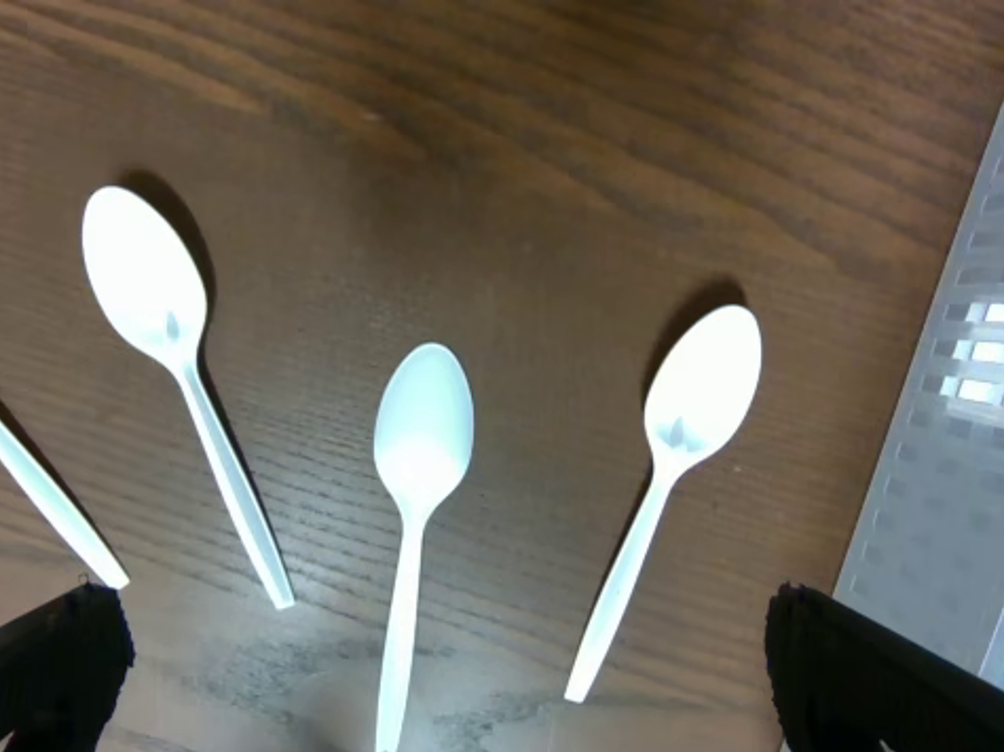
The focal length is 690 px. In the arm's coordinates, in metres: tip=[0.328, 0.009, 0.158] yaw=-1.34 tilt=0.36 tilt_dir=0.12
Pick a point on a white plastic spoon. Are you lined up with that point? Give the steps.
White plastic spoon: at (425, 415)
Spot straight below the gripper: (417, 428)
Offset right in the picture: about 0.002 m
Offset up in the picture: about 0.006 m
Picture right, in the arm's axes = (cos(yaw), sin(yaw)) = (cos(-1.34), sin(-1.34)) = (0.229, -0.973)
Picture up, in the arm's axes = (-sin(yaw), cos(yaw)) = (0.973, 0.229)
Move = offset right * picture right + offset up * picture up = 0.002 * (0.229, -0.973) + 0.006 * (0.973, 0.229) = (0.006, -0.001) m
New position = tip + move = (0.328, 0.009) + (0.006, -0.001) = (0.334, 0.008) m
Distance to move = sqrt(0.006^2 + (-0.001)^2) = 0.006 m
Lined up (within 0.02 m)? 0.006 < 0.02, so yes
